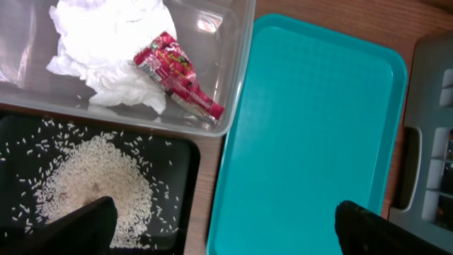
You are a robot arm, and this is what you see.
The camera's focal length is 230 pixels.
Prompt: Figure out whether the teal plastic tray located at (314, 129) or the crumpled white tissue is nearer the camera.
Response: The crumpled white tissue

